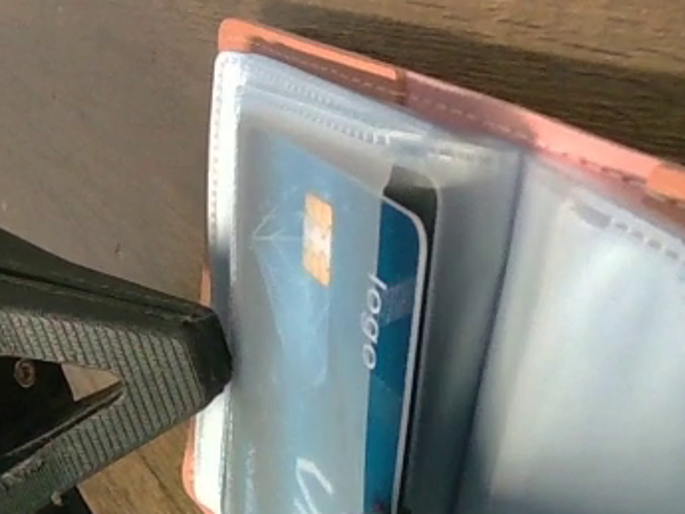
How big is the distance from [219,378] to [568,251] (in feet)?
0.241

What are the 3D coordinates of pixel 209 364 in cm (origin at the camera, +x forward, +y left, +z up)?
(13.5, 2.3, -1.9)

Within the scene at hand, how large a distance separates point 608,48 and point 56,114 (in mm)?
218

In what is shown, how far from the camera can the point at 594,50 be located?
8.8 cm

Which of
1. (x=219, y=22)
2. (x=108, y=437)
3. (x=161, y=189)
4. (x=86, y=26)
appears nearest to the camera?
(x=108, y=437)

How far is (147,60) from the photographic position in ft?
0.647

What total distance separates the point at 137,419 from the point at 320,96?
0.066 meters

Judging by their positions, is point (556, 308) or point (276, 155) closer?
point (556, 308)

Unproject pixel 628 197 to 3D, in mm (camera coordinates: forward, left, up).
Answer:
(80, -30, 6)

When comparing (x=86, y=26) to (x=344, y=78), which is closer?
(x=344, y=78)

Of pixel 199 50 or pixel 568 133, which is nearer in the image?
pixel 568 133

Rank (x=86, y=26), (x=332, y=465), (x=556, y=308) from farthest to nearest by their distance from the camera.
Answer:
1. (x=86, y=26)
2. (x=332, y=465)
3. (x=556, y=308)

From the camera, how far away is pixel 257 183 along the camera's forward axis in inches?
5.05

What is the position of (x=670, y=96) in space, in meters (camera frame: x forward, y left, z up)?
(0.081, -0.035, 0.017)

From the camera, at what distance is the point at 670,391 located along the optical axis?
0.246ft

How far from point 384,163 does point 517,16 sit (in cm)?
2.5

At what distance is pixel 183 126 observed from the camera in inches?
7.16

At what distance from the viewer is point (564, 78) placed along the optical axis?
92mm

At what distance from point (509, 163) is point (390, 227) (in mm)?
16

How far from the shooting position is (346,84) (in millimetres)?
122

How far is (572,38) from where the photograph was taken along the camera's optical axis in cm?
9.1

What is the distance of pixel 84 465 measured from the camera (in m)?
0.141

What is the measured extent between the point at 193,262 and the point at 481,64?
0.097 m
